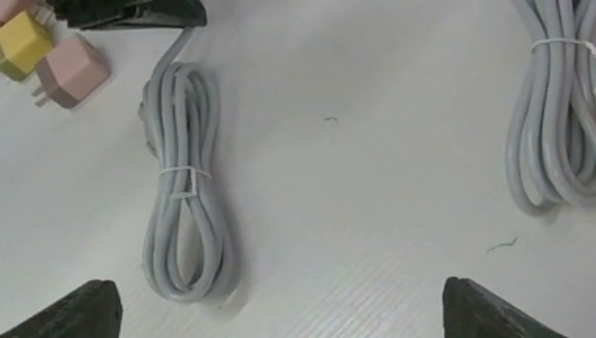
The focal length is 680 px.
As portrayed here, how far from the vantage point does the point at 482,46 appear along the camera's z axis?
41.4 cm

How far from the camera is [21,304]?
479 mm

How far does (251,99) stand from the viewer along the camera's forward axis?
18.41 inches

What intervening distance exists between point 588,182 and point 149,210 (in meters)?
0.278

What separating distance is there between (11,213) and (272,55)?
23.8 centimetres

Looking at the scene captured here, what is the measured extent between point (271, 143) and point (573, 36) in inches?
7.50

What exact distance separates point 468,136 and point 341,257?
0.101 metres

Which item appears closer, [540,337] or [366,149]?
[540,337]

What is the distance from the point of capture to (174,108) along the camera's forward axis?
456mm

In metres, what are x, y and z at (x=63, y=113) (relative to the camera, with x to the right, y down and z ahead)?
(-0.186, -0.044, 0.537)

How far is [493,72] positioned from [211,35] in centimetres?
21.0

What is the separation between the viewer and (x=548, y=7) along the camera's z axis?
36.6cm

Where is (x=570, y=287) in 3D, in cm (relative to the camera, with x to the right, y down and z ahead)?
(13.7, 6.0, 34.0)

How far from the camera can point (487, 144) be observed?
0.388 m

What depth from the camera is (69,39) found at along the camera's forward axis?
52.7cm

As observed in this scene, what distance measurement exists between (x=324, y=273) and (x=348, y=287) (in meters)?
0.017

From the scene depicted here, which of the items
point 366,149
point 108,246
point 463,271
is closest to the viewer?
point 463,271

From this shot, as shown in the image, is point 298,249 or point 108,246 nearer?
point 298,249

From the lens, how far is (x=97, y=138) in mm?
511

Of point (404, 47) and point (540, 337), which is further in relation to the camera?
point (404, 47)

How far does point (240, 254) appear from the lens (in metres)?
0.423

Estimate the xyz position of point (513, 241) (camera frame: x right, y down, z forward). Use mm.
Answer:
(115, 39, 360)

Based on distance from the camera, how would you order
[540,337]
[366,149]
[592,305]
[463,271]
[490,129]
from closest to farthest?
1. [540,337]
2. [592,305]
3. [463,271]
4. [490,129]
5. [366,149]
